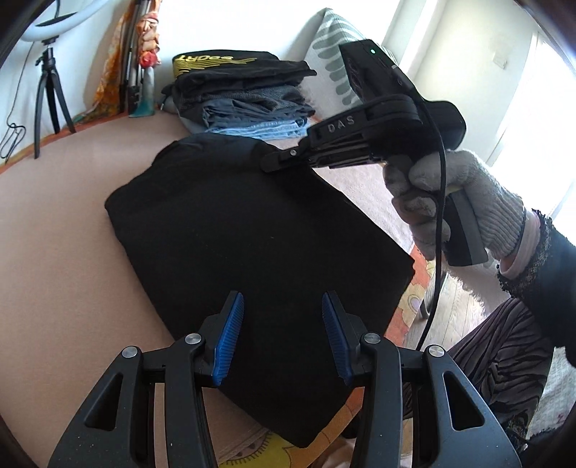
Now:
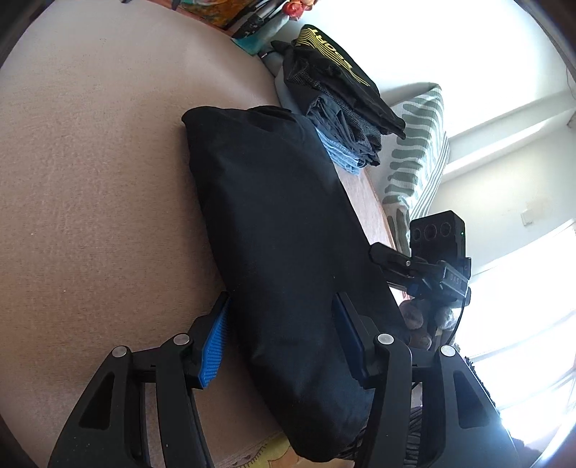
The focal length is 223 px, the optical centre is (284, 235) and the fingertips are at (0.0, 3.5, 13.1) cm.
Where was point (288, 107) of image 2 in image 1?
[195, 131]
